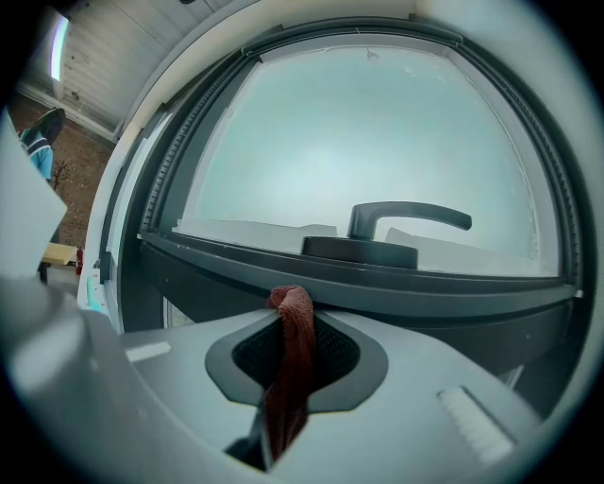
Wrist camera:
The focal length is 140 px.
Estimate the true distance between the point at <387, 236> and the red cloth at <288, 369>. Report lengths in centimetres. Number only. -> 16.3
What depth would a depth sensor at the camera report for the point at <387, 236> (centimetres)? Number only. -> 15.4
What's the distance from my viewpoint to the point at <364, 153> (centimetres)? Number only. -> 18.0
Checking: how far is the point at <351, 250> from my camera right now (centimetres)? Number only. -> 12.7
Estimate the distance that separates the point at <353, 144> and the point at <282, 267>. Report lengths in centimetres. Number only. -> 20.3
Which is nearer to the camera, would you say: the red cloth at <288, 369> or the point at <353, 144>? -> red cloth at <288, 369>
